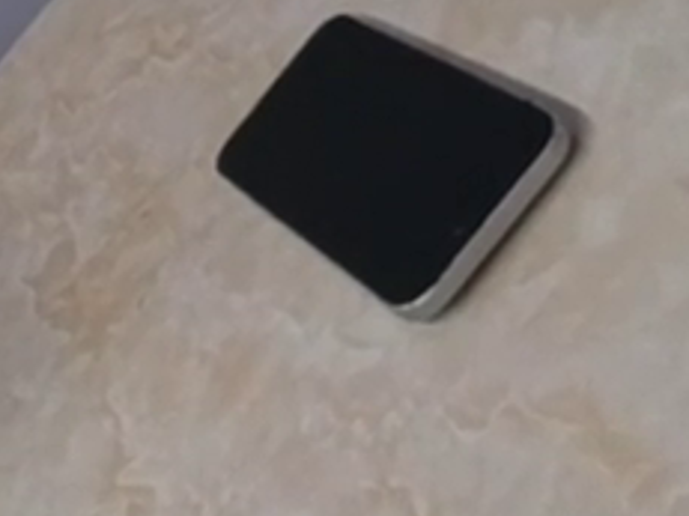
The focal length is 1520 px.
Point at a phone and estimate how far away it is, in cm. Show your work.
Pixel: (389, 147)
Edge pixels: (320, 250), (468, 62)
Size in the image = √((468 − 320)² + (250 − 62)²) = 239 px
True size ≈ 7.2 cm
Distance = focal length × true size ÷ size in the image = 1520 × 7.2 ÷ 239 = 45.8 cm
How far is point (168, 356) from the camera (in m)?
0.503
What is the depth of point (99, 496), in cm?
49.3
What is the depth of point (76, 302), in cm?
56.0
